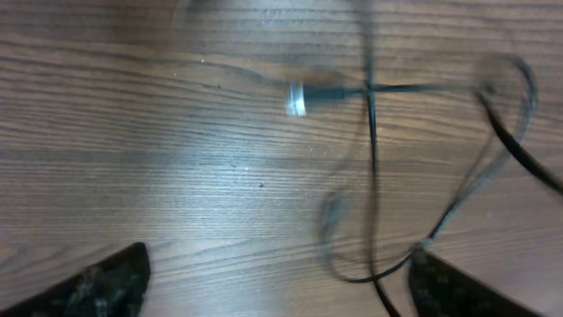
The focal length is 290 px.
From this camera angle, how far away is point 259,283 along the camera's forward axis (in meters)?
0.307

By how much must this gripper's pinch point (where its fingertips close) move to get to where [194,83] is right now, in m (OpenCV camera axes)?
(-0.056, -0.083, 0.090)

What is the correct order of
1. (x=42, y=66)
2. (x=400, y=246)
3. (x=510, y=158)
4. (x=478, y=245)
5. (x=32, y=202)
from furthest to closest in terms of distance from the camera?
(x=478, y=245) → (x=400, y=246) → (x=510, y=158) → (x=32, y=202) → (x=42, y=66)

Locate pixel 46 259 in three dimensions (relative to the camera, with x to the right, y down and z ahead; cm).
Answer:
(-19.8, 8.4, 23.7)

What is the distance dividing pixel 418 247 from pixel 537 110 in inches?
7.06

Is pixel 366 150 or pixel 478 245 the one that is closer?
pixel 366 150

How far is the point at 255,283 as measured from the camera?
1.004 ft

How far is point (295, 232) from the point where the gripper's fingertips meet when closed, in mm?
186

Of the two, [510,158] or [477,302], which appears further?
[510,158]

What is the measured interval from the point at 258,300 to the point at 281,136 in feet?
0.682

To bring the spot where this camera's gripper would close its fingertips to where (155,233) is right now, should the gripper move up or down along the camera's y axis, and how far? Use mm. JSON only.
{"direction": "down", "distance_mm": 30}

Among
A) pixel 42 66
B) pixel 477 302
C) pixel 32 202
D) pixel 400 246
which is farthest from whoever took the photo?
pixel 400 246

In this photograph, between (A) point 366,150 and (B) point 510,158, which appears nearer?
(A) point 366,150

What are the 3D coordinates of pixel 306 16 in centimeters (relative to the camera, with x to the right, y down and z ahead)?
(1.5, -8.9, 17.7)

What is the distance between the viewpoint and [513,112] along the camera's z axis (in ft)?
0.817

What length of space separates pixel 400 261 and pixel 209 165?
0.254 metres

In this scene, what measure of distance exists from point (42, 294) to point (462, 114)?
0.279 m

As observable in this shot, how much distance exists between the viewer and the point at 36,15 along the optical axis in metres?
0.152

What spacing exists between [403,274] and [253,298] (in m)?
0.185

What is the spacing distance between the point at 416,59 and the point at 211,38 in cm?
14.4

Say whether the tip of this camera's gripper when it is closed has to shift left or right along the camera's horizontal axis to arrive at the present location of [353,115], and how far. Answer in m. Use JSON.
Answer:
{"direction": "right", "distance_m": 0.055}

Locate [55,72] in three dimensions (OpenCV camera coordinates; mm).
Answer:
(-134, -51, 167)

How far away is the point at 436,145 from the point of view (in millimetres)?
252

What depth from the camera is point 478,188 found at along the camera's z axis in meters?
0.294

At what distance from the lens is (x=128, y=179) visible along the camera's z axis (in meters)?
0.213

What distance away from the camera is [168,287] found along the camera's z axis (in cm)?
28.3

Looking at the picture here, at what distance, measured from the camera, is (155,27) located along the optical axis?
165mm
